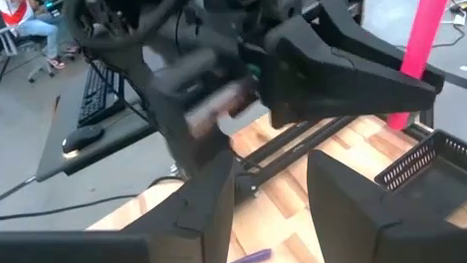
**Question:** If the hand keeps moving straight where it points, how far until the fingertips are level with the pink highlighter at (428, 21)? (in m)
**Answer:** It's 0.046 m.

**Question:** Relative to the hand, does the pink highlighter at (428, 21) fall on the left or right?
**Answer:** For the pink highlighter at (428, 21), it's right.

